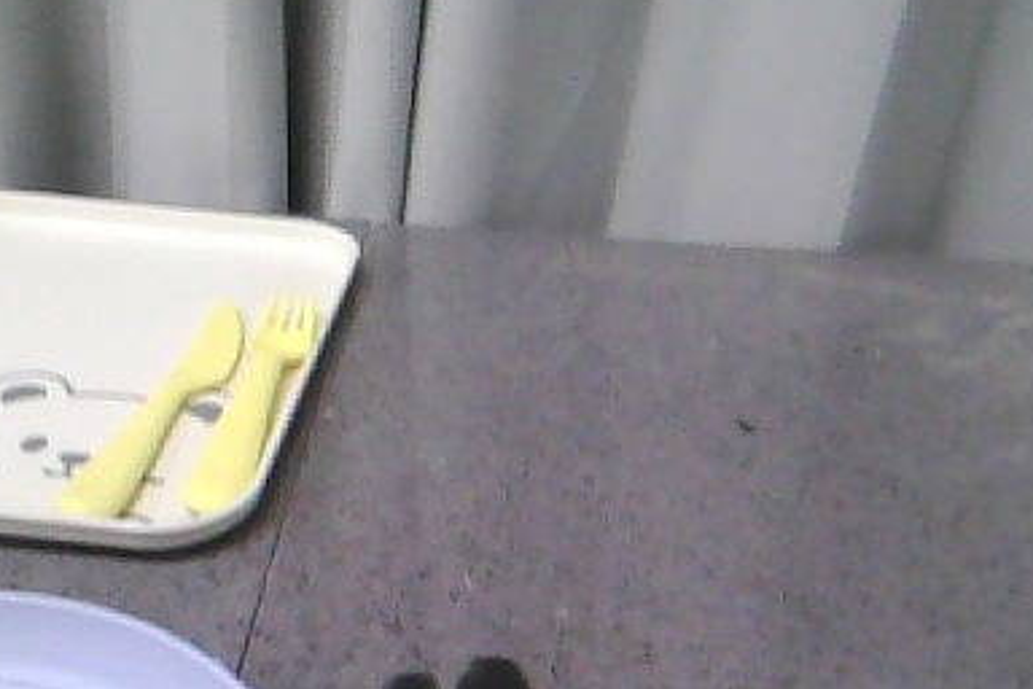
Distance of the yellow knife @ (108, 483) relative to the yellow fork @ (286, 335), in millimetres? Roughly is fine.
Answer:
123
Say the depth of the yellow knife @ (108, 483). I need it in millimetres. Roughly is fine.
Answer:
455
